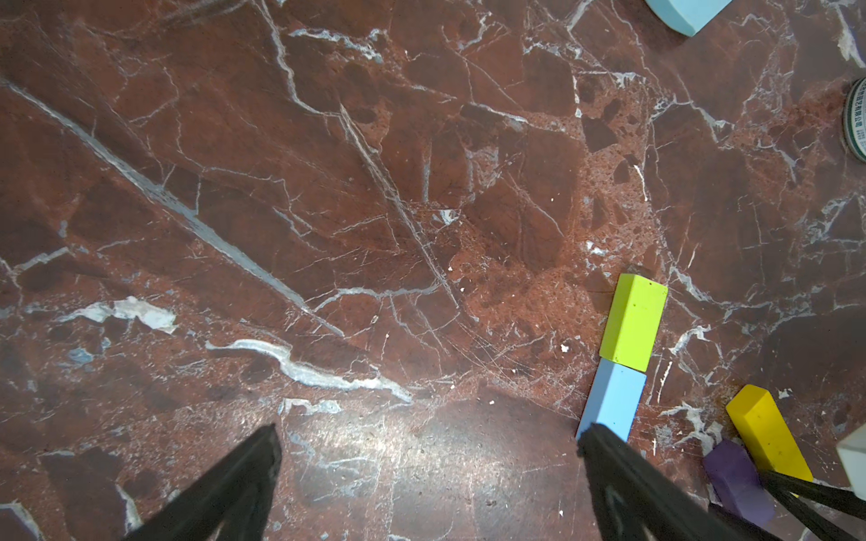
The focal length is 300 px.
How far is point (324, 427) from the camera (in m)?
0.189
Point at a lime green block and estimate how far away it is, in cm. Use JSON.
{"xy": [642, 295], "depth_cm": 21.5}
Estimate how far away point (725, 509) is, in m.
0.224
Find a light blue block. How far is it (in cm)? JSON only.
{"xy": [618, 384], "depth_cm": 21.2}
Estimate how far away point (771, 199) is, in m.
0.255
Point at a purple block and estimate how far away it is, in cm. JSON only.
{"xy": [729, 466], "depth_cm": 23.5}
